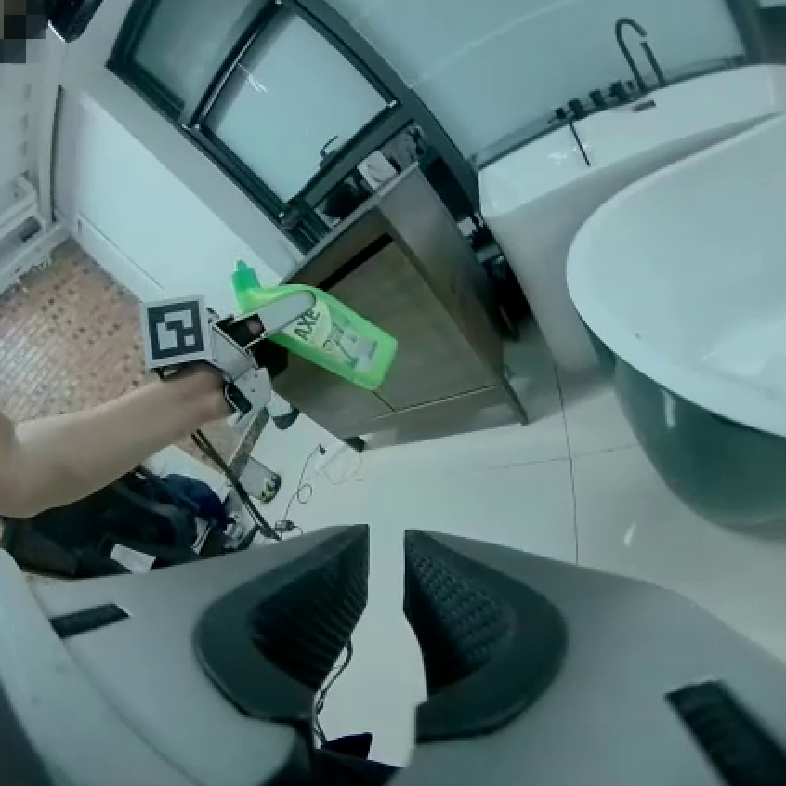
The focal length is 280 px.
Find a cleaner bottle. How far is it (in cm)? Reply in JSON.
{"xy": [329, 335], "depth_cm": 33.3}
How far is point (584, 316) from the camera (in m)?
0.29
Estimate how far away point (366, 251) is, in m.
0.53
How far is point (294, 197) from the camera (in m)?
1.26
